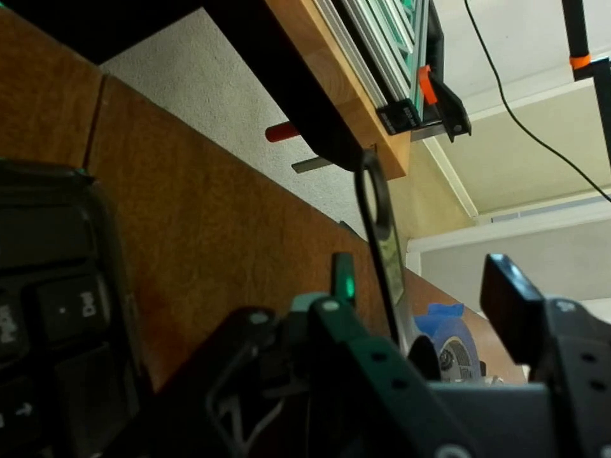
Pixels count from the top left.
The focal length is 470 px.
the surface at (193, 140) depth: 7.7 inches
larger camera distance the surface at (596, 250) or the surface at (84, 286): the surface at (596, 250)
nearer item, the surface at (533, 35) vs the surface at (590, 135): the surface at (533, 35)
